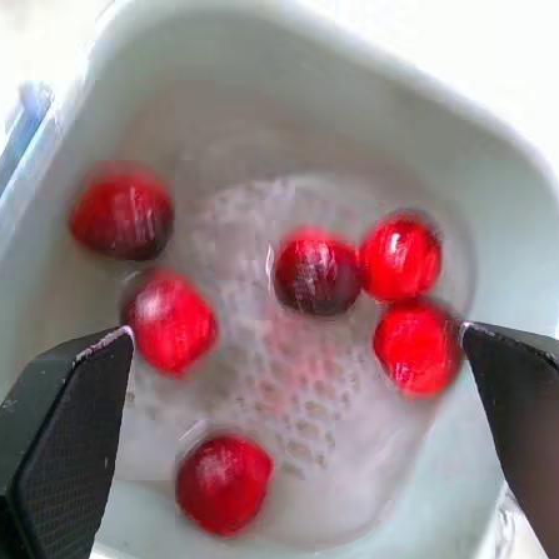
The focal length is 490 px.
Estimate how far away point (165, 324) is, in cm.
15.0
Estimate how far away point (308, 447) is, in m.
0.17
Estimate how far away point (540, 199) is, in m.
0.14
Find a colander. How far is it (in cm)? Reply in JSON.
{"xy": [268, 374], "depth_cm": 17.4}
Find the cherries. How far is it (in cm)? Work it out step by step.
Pixel: (168, 323)
Endpoints: (139, 292), (201, 354)
Apparent size = √((201 − 139)² + (354 − 292)²) = 88 px
True size ≈ 2.8 cm
Depth = focal length × true size ÷ apparent size = 490 × 2.8 ÷ 88 = 15.6 cm
